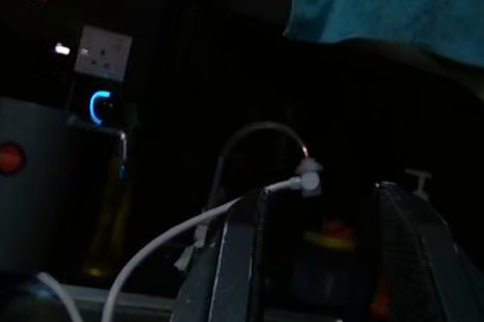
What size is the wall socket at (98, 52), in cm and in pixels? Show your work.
Actual size ~ 7.7 cm
Edge pixels: (79, 48), (128, 59)
Size in the image = sqrt((128 - 79)**2 + (59 - 48)**2) = 50 px
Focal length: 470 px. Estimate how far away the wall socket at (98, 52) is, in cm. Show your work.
Distance from the camera = focal length * actual size / size in the image = 470 * 7.7 / 50 = 72.4 cm
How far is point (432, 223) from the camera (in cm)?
8.6
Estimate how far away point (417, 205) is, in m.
0.093
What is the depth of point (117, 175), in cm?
68.7
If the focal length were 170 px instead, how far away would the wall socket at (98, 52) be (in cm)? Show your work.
Distance from the camera = focal length * actual size / size in the image = 170 * 7.7 / 50 = 26.2 cm
